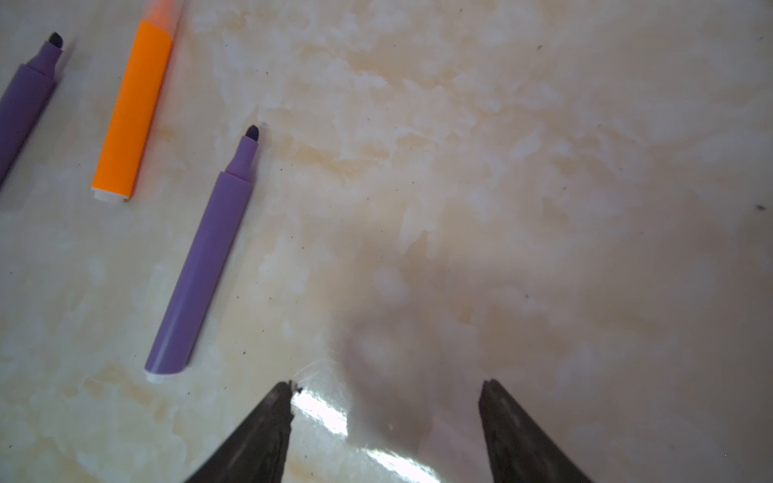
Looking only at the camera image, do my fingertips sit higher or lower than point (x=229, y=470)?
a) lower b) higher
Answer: b
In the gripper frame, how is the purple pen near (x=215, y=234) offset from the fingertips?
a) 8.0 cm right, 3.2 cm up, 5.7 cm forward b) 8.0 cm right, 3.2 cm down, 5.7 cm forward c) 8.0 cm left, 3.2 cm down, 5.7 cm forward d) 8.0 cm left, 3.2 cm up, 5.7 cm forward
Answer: d
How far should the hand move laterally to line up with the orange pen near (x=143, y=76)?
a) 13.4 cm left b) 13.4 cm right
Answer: a
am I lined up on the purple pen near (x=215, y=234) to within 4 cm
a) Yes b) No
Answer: b
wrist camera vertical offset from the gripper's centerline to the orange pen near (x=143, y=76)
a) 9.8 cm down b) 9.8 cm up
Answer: b
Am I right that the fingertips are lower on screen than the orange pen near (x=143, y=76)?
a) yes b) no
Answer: a
